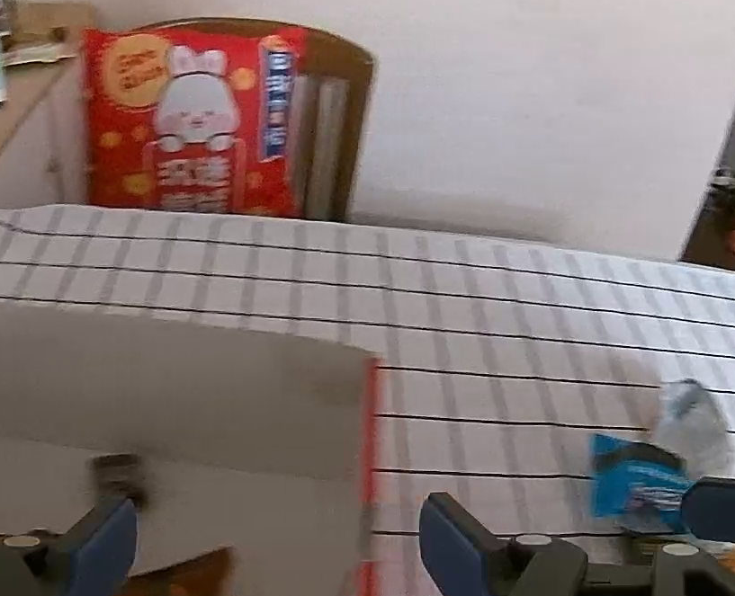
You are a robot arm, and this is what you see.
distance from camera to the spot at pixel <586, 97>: 120.0 centimeters
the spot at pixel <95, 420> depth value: 36.7 centimeters
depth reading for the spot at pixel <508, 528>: 39.0 centimeters
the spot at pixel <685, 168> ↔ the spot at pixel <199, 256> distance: 114.8 centimeters
